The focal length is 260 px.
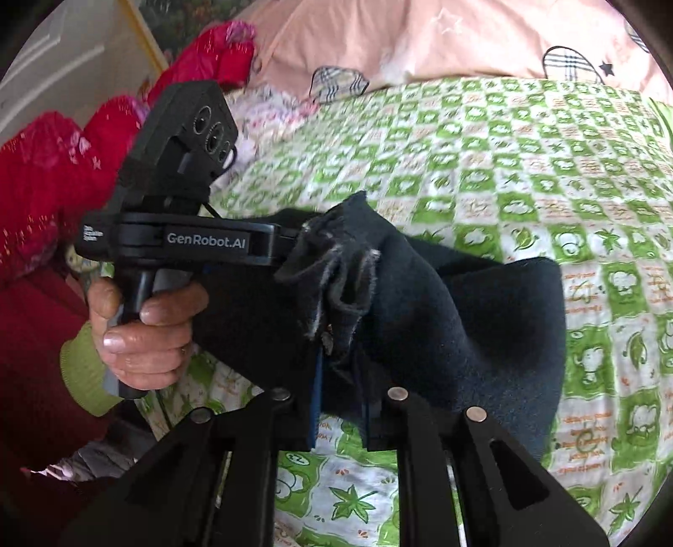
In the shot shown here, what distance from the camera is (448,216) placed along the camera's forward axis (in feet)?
0.682

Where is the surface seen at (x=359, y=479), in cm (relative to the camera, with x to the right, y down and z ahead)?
(1.3, 10.5, 10.6)

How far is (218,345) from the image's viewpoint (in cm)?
19.8

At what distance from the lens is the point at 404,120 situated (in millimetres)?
360

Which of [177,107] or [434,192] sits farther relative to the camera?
[434,192]

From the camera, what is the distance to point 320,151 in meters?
0.406

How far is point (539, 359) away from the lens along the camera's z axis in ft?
0.321

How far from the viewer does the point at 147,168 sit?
0.312 ft

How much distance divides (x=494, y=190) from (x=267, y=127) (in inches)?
21.04

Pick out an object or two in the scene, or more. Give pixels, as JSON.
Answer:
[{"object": "pink duvet", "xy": [420, 38]}]

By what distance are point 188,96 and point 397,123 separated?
1.182 ft

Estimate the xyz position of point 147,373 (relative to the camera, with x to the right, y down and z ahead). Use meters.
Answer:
(-0.122, 0.062, 0.128)

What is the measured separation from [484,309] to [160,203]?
0.179 metres

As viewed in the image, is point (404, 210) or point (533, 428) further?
point (404, 210)

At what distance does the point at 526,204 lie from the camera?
0.178 metres

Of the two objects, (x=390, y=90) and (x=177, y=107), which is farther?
(x=390, y=90)

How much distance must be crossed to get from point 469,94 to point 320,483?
53.9 centimetres

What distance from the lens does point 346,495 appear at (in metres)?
0.101
